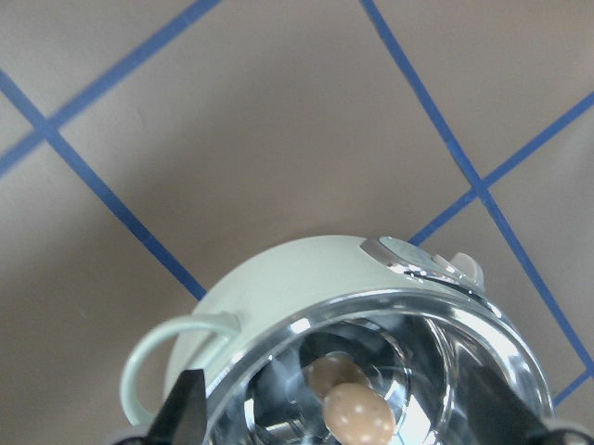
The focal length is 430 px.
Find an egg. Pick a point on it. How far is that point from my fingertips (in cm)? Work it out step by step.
Where the fingertips would meet: at (332, 378), depth ≈ 16.0 cm
Egg: at (357, 414), depth ≈ 27.8 cm
Ahead = object depth - fingertip depth = 27.8 - 16.0 = 11.8 cm
Right of the fingertips ≈ 2.5 cm
Down from the fingertips ≈ 6.7 cm
Distance = sqrt(ahead^2 + right^2 + down^2) = sqrt(11.8^2 + 2.5^2 + 6.7^2) = 13.8 cm
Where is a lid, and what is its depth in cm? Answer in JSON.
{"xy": [369, 366], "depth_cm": 33.0}
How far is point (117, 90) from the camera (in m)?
0.31
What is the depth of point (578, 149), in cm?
38.7
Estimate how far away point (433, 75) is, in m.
0.36
